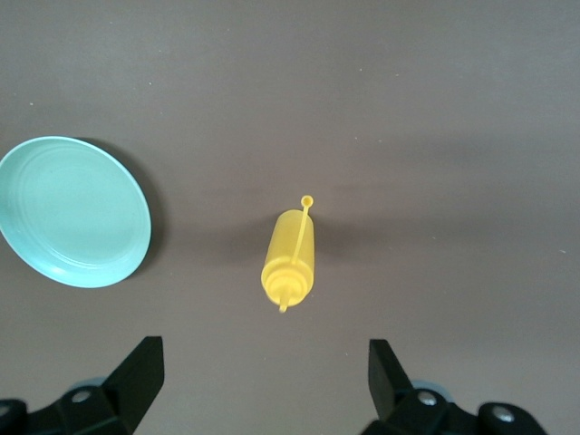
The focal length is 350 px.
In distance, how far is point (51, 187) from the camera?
1.444 feet

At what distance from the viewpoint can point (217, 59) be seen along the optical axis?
387mm

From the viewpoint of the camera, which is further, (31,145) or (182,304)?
(182,304)

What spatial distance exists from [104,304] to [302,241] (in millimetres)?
338

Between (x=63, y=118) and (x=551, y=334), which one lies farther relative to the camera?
(x=551, y=334)

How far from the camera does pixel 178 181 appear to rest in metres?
0.436

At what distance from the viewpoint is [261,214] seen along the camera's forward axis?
1.462 ft

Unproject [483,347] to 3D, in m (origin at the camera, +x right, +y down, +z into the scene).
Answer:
(0.274, 0.184, 0.497)

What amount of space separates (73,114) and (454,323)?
1.842 ft

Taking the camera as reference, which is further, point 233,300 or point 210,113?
point 233,300

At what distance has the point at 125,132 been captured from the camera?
0.419 meters

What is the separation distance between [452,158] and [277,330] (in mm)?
326

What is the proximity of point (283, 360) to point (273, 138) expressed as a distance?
1.068ft

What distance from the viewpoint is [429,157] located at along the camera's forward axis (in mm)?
411

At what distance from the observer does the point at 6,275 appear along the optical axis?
0.496 meters

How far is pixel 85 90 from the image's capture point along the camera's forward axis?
1.329 feet

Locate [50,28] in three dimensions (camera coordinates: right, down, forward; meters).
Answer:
(-0.268, -0.211, 0.385)

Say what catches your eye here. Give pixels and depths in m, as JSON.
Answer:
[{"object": "mint-green plate", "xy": [73, 211], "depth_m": 0.451}, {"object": "bottle", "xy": [290, 258], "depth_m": 0.315}]
